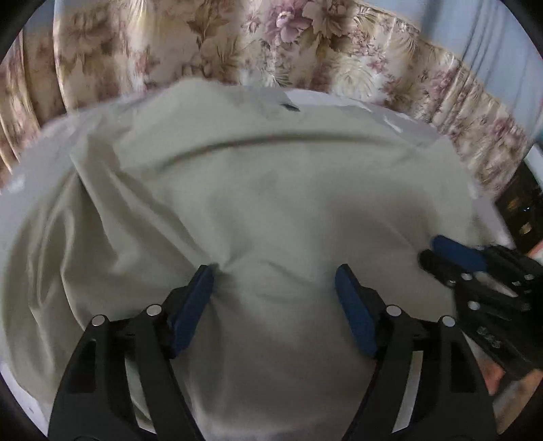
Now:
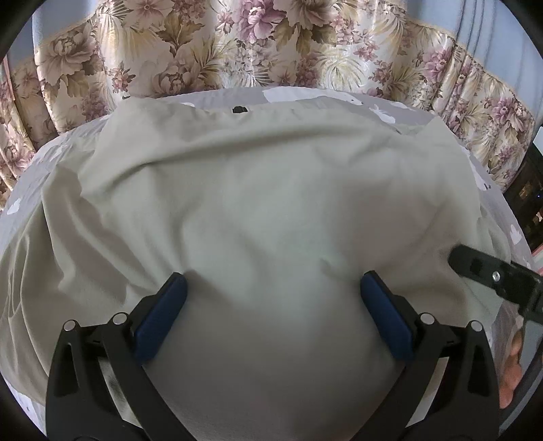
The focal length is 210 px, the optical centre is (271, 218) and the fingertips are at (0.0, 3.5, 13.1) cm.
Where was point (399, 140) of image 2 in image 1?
[411, 151]
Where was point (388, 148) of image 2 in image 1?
[401, 156]
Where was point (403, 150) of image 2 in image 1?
[416, 160]
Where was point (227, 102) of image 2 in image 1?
[257, 98]
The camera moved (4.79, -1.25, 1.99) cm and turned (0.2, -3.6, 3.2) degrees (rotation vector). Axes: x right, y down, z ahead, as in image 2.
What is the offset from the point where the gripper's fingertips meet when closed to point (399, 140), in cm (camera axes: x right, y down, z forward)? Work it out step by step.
Match in image 1: (411, 151)
Lens distortion: too large to triangulate
Depth ~ 15.3 cm
Right of the camera ~ 11.4 cm
Down from the camera ~ -6.9 cm
Offset = (right, down, depth) - fingertips = (11.4, -6.9, 15.3) - (0.0, 3.5, 13.1) = (11.4, -10.4, 2.2) cm
Would the fingertips close on that exact spot? no
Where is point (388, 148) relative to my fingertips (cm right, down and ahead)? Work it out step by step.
Match in image 1: (401, 156)
Lens distortion: too large to triangulate
Depth ~ 14.3 cm
Right of the camera ~ 9.3 cm
Down from the camera ~ -5.6 cm
Offset = (right, down, depth) - fingertips = (9.3, -5.6, 14.3) - (0.0, 3.5, 13.1) = (9.3, -9.1, 1.2) cm
Would the fingertips close on that exact spot? no
